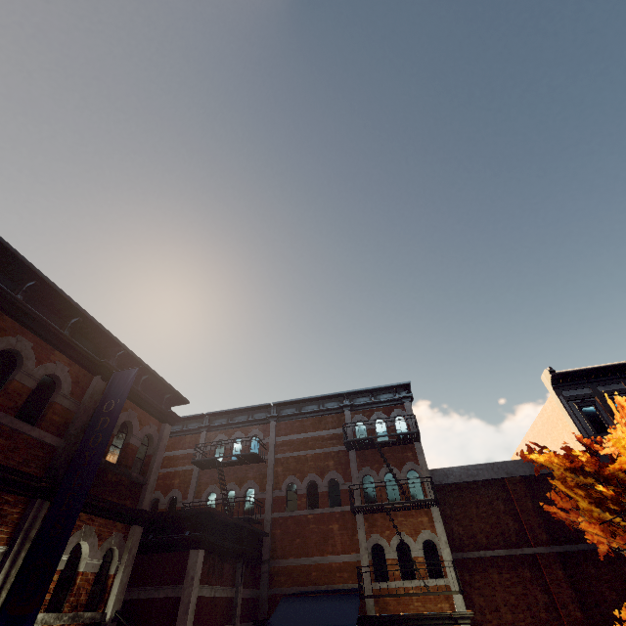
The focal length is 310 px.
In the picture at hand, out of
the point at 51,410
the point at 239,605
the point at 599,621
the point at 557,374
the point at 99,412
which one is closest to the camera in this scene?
the point at 51,410

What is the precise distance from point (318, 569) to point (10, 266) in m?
13.9

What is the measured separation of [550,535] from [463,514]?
327 cm

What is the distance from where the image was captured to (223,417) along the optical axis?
58.1 ft

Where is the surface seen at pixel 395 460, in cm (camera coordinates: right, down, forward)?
(371, 661, 1405)

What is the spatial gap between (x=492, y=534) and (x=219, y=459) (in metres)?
13.0

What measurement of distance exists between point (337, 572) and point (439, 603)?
3603 mm

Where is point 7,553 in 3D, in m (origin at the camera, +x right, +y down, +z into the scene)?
(-5.47, 4.29, 5.60)

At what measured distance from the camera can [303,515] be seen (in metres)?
13.5

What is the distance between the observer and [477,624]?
11859 millimetres

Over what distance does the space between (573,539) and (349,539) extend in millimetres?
9151

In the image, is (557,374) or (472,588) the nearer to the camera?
(472,588)

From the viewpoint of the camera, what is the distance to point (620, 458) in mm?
7676

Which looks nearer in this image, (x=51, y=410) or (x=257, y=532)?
(x=51, y=410)

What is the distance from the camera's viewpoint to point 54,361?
7.17 metres

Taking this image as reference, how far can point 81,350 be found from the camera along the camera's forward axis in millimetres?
7699

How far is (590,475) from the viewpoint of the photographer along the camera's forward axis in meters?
8.67

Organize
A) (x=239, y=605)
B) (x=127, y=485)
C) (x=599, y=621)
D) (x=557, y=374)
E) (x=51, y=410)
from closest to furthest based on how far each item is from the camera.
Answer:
(x=51, y=410), (x=127, y=485), (x=239, y=605), (x=599, y=621), (x=557, y=374)

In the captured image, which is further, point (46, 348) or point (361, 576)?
point (361, 576)

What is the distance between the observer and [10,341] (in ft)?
20.8

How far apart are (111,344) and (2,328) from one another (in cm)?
249

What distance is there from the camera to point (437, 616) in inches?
410

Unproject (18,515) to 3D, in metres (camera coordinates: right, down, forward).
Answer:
(-5.58, 3.84, 5.93)
